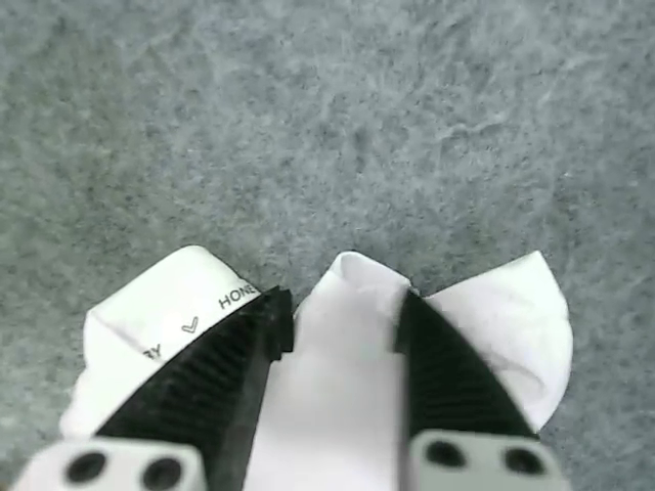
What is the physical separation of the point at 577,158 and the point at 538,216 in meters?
0.02

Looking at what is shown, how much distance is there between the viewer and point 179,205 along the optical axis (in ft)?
0.49

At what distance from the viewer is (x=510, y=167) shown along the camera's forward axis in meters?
0.14

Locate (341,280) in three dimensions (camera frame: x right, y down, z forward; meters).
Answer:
(0.006, 0.013, 0.143)

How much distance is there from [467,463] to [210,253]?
102 millimetres

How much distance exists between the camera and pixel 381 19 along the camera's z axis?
0.12 meters

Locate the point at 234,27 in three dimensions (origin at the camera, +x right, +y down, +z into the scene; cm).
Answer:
(-2.4, -5.8, 12.8)

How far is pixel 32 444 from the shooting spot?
0.19 m

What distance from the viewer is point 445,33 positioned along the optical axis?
0.408ft

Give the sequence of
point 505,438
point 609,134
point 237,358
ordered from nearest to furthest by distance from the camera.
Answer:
point 505,438 < point 237,358 < point 609,134

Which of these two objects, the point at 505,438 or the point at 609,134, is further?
the point at 609,134

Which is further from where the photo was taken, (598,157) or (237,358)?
(598,157)

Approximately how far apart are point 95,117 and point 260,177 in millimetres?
52

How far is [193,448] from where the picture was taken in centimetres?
8.0

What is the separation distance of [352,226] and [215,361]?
0.206 ft

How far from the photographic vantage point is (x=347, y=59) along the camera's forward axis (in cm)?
12.8

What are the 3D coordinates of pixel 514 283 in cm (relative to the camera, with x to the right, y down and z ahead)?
(5.3, 1.2, 13.0)

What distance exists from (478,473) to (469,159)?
0.09 metres

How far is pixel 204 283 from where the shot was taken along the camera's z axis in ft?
0.45

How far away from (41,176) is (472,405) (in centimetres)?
14.2

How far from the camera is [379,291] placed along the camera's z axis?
0.465 feet

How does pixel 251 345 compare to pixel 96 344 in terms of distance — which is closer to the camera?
pixel 251 345

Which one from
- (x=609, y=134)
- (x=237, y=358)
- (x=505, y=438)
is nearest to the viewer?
(x=505, y=438)
